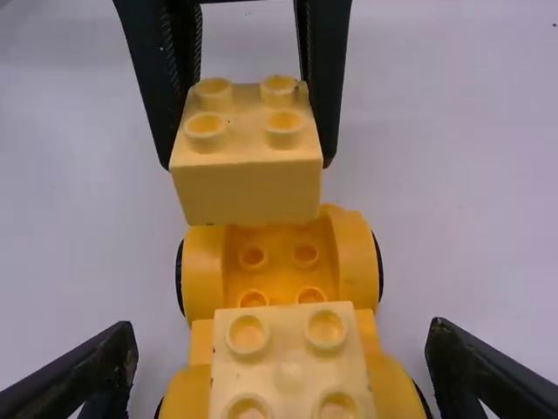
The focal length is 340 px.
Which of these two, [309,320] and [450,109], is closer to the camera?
[309,320]

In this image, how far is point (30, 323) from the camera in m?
0.118

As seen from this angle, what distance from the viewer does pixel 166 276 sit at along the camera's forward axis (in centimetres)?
12.9

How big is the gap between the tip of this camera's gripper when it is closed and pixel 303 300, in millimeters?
12

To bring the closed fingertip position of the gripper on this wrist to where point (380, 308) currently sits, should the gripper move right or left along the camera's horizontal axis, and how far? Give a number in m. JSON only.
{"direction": "right", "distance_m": 0.034}

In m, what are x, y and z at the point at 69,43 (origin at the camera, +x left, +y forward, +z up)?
(0.172, 0.277, 0.139)

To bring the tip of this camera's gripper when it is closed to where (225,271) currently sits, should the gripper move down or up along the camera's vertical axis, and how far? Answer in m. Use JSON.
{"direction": "up", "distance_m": 0.018}

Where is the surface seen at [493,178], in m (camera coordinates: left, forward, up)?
(-0.101, 0.160, 0.017)

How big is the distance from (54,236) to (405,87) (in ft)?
0.689

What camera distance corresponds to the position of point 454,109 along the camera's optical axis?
0.198 meters

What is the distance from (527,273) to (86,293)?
164 mm

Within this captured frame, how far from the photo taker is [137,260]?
0.134 metres

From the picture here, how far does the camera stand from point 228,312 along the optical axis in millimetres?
75

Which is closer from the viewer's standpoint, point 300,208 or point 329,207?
point 300,208

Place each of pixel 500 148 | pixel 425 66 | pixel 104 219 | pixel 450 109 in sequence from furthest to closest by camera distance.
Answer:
pixel 425 66
pixel 450 109
pixel 500 148
pixel 104 219

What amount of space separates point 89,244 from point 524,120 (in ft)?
0.756

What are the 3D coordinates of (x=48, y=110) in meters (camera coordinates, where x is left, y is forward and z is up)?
(0.144, 0.210, 0.064)

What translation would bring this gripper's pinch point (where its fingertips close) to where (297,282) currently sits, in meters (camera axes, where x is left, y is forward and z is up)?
(-0.004, 0.005, 0.015)

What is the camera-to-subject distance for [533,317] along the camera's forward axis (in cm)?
11.5

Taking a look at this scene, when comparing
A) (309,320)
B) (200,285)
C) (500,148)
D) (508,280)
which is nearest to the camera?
(309,320)

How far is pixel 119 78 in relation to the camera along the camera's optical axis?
0.768 feet

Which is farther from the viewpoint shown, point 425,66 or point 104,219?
point 425,66

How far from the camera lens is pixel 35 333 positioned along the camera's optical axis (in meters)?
0.116

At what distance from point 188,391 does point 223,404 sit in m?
0.012

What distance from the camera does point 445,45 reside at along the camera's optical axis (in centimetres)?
25.6

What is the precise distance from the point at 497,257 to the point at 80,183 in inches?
7.34

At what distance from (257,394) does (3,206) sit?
0.159 meters
